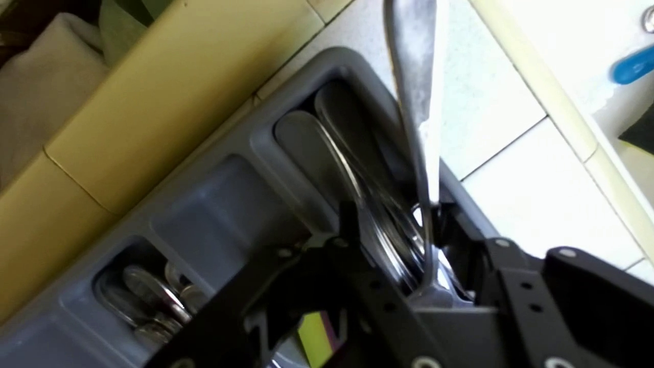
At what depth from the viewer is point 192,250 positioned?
185mm

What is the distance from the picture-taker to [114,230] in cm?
17.7

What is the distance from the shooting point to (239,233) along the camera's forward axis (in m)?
0.214

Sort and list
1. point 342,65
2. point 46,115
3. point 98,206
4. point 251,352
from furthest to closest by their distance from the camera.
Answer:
point 46,115
point 98,206
point 342,65
point 251,352

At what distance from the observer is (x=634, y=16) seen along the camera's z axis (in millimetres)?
336

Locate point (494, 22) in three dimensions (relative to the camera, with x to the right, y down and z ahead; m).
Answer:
(0.081, -0.079, 0.183)

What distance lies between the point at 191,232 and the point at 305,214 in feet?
0.210

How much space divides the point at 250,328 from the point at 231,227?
127 millimetres

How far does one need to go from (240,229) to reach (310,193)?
0.063 metres

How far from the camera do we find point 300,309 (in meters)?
0.119

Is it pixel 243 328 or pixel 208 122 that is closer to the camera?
pixel 243 328

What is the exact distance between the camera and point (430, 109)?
134 mm

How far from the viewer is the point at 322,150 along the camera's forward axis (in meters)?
0.174

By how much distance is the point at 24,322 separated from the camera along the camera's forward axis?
0.191 meters

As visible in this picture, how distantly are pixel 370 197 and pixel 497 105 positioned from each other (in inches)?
3.31

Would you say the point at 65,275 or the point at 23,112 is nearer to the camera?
the point at 65,275

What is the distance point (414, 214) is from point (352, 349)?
11.0 cm

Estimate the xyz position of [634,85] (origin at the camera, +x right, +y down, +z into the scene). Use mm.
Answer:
(287, -95, 354)

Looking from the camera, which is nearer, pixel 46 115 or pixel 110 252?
pixel 110 252

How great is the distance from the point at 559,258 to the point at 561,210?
115 millimetres

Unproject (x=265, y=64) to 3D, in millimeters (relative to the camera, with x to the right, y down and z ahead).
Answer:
(-32, -61, 189)

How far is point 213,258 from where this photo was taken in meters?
0.192

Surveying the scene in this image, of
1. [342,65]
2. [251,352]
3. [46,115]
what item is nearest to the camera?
[251,352]
